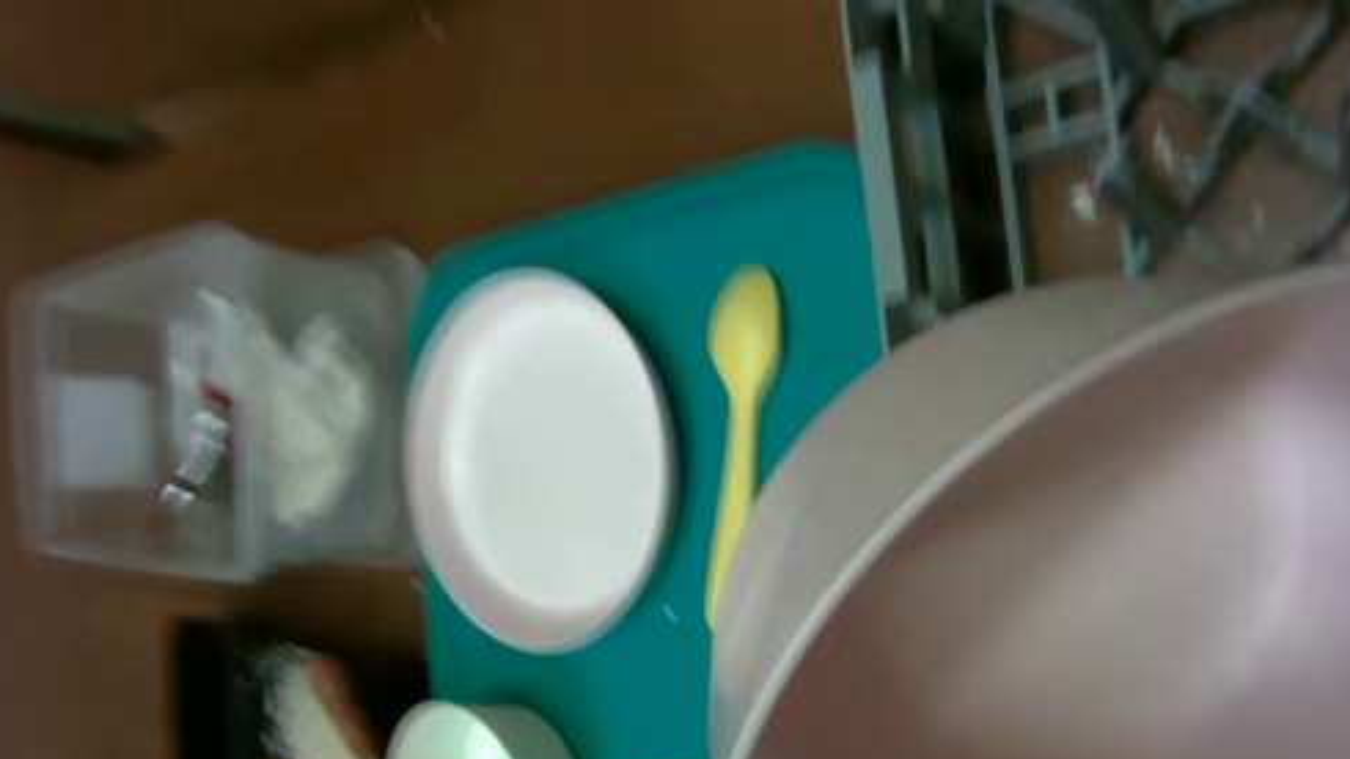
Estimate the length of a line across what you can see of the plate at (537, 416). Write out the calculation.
True size ≈ 18.7 cm
Edges: (538, 270), (538, 650)
Size in pixels = 650 - 270 = 380 px
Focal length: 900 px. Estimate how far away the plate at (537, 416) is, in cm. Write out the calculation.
Depth = focal length × true size / size in pixels = 900 × 18.7 / 380 = 44.3 cm
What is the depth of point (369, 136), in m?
0.55
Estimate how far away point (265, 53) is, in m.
0.59
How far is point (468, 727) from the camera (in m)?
0.49
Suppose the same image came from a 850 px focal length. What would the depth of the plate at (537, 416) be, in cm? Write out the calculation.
Depth = focal length × true size / size in pixels = 850 × 18.7 / 380 = 41.8 cm
